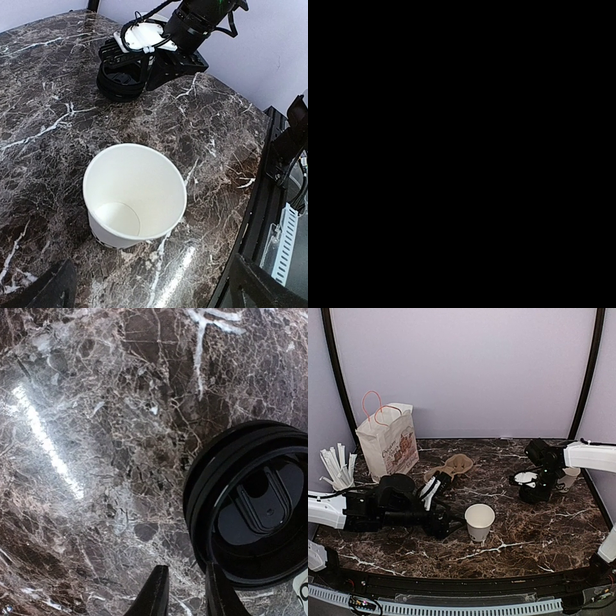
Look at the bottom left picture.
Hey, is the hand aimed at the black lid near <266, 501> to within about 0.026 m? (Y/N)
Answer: N
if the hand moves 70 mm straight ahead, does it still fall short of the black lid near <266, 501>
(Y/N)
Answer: N
